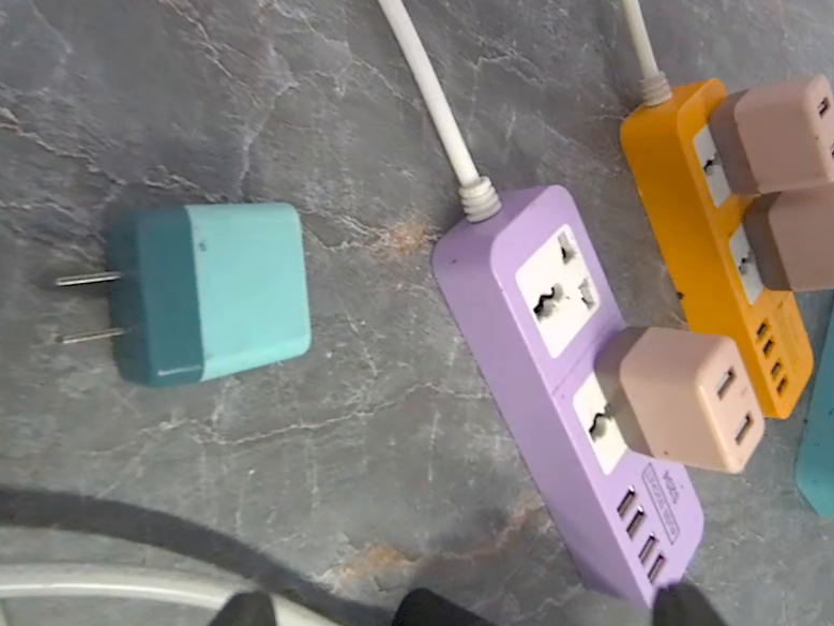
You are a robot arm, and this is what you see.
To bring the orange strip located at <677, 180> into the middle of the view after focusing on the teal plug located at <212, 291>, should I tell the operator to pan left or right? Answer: Right
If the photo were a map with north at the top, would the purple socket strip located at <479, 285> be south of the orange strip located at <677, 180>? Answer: Yes
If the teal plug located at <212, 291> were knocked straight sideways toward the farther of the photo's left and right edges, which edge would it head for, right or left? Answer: Right
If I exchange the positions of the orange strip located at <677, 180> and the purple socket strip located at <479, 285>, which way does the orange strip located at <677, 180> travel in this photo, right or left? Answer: Left
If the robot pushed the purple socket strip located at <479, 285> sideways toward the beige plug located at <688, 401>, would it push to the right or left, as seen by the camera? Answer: Right
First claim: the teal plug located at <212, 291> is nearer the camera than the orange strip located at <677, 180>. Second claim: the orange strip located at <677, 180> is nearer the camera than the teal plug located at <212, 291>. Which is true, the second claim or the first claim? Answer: The first claim
